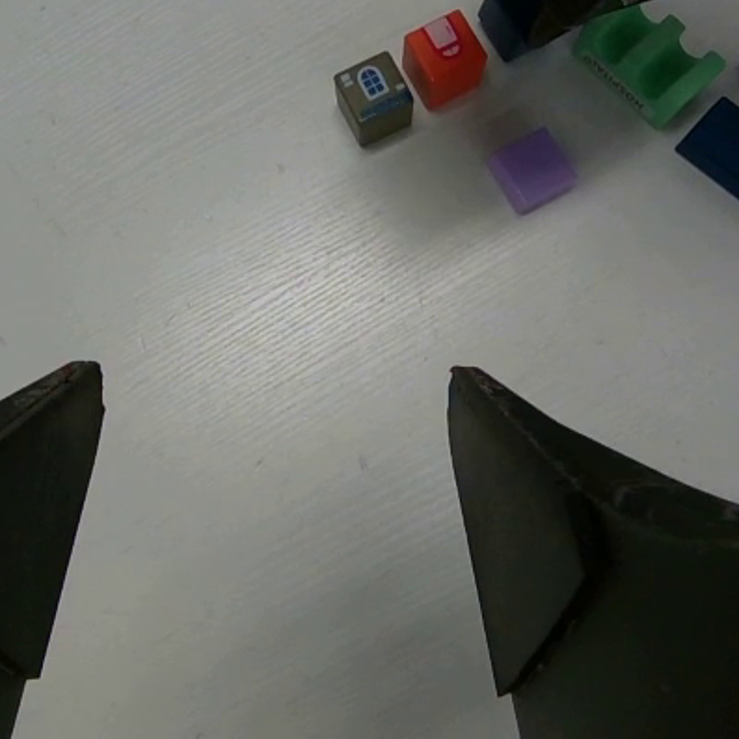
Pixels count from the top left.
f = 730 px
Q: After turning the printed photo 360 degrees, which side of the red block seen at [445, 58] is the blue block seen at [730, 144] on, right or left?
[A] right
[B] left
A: [A] right
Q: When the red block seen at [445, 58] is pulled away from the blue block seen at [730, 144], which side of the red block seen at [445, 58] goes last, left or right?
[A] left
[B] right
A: [B] right
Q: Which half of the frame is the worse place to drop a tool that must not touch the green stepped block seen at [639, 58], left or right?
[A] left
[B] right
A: [B] right
